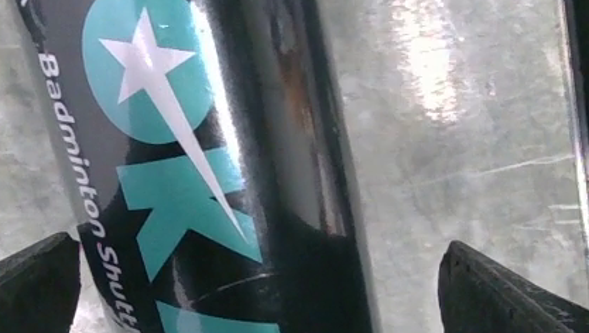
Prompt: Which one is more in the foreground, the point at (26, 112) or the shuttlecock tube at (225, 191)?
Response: the shuttlecock tube at (225, 191)

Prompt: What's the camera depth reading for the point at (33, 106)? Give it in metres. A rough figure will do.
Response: approximately 0.17 m

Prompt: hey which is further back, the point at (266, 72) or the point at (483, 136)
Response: the point at (483, 136)

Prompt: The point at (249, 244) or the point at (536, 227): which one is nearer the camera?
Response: the point at (249, 244)

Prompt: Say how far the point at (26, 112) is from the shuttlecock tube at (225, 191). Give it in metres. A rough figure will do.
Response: approximately 0.09 m

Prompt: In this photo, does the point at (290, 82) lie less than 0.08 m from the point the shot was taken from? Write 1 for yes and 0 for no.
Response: 0

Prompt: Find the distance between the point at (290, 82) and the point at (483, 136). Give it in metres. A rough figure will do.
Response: approximately 0.10 m

